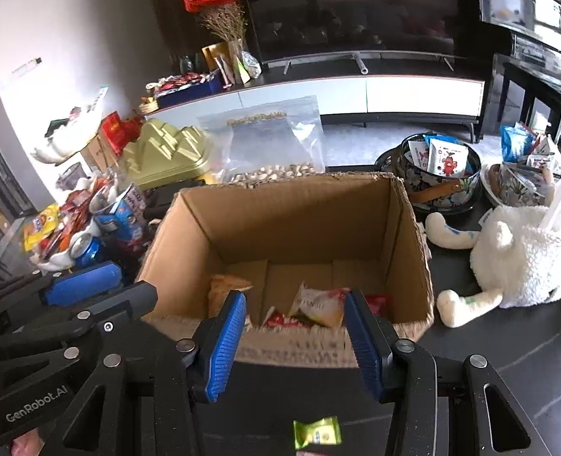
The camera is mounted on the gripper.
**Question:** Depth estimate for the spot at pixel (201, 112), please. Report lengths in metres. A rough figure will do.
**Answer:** 1.28

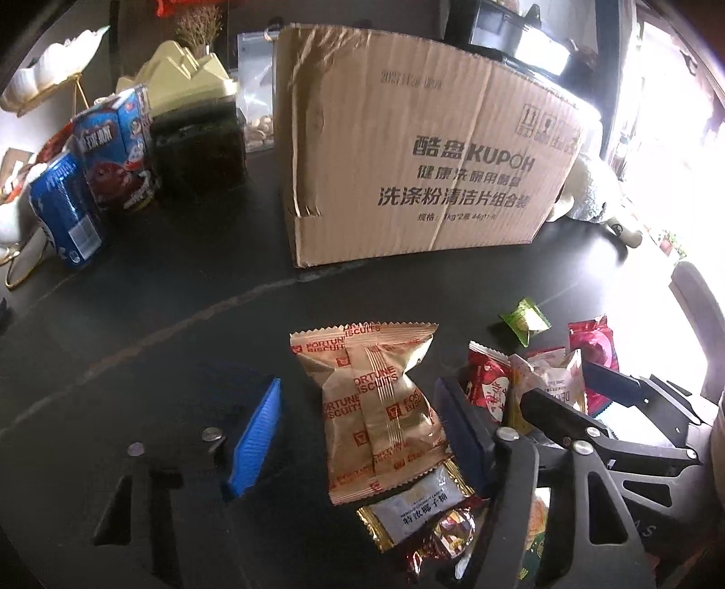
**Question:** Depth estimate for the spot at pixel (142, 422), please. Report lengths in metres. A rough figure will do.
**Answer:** 0.11

